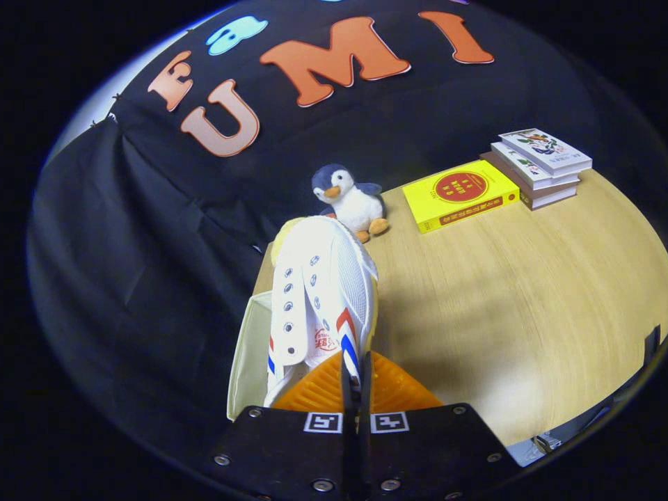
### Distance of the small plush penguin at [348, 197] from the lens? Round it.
54 centimeters

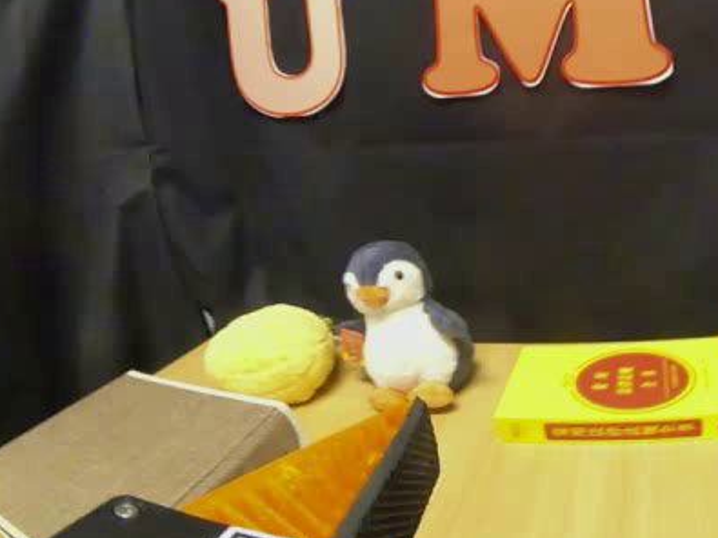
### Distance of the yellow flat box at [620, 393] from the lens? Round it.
55 centimeters

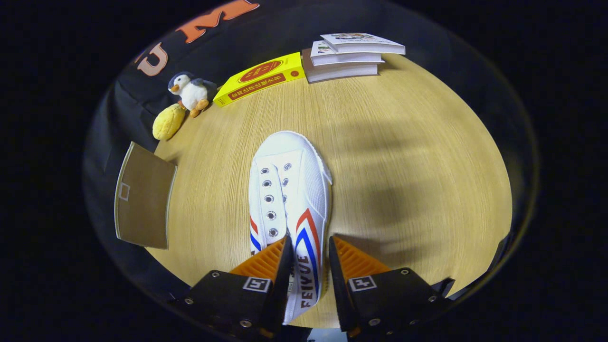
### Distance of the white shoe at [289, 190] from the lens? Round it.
14 centimeters

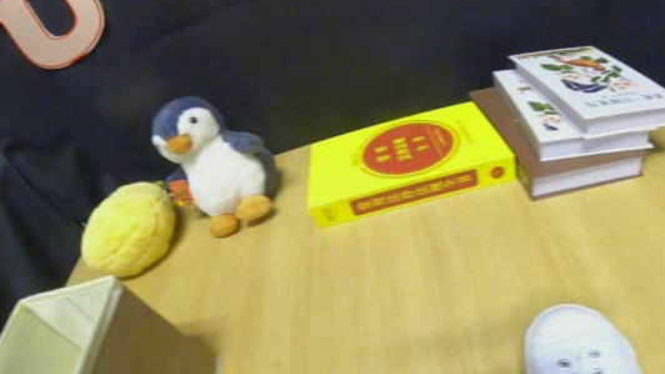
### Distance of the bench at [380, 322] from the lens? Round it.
37 centimeters

